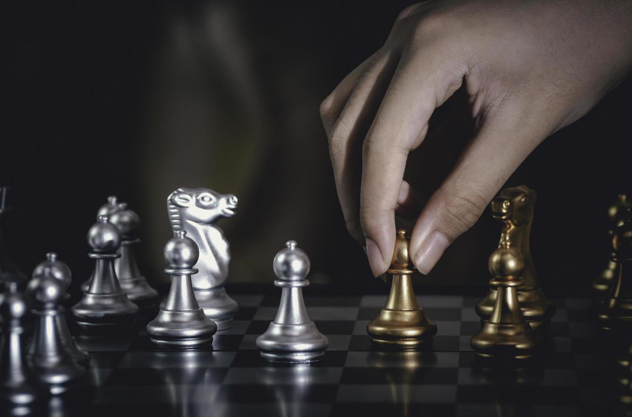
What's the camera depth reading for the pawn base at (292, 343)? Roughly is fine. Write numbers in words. fifteen inches
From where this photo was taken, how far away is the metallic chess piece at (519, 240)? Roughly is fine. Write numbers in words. seventeen inches
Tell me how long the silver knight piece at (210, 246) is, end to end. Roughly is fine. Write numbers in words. two inches
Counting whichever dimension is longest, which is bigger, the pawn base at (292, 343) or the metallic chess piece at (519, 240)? the metallic chess piece
